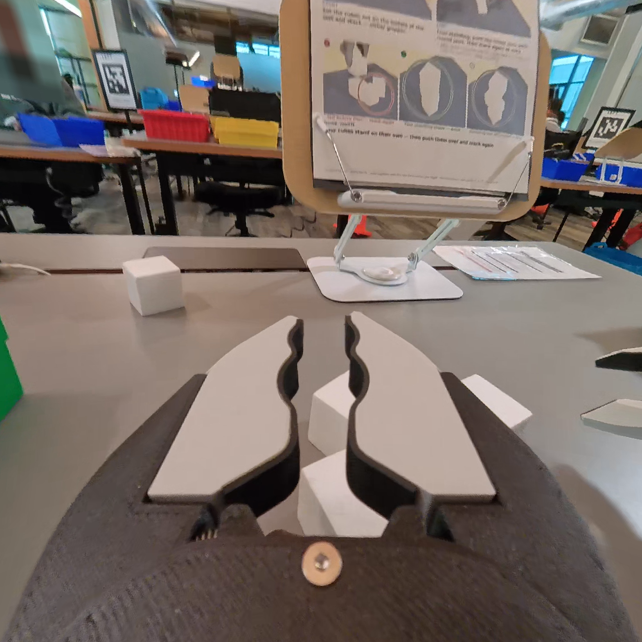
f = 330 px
### Tell me the distance from the viewpoint to the spot at pixel 319,61. Use cm.
36.4 centimeters

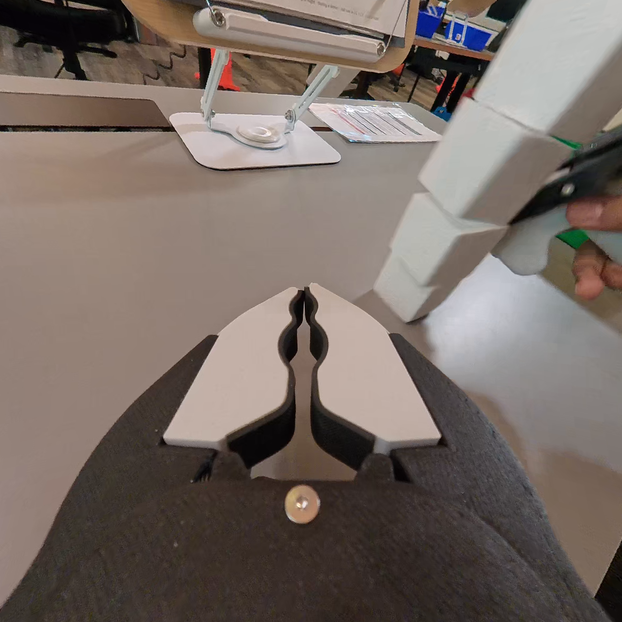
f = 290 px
### Tell me the distance from the viewpoint to the printed sheet at 373,123. Use cm.
60.9 centimeters

